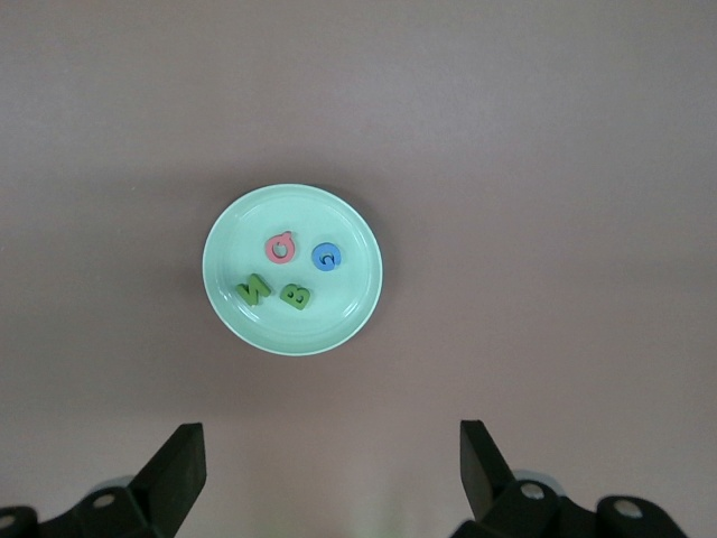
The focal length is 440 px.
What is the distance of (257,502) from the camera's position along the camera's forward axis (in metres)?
0.601

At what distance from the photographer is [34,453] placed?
1.877 feet

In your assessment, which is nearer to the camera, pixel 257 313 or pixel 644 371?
pixel 257 313

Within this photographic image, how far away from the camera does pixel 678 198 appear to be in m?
0.486

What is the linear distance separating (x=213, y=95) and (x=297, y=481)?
1.627 feet

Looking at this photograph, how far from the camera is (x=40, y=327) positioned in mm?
519

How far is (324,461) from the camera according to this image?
0.582 metres

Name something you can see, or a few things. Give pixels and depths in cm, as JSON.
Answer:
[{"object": "mint plate", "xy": [337, 319], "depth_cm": 51.4}]

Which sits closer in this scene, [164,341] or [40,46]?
[40,46]

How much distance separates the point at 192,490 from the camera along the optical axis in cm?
13.9

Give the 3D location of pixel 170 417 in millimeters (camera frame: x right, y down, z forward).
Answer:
(-247, 190, 559)

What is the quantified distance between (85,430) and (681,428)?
0.791m

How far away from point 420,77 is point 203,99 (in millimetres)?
227

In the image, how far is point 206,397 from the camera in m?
0.550

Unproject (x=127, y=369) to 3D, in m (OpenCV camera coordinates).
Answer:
(-0.292, 0.123, 0.537)

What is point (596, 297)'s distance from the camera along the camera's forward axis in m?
0.519

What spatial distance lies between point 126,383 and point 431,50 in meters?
0.530
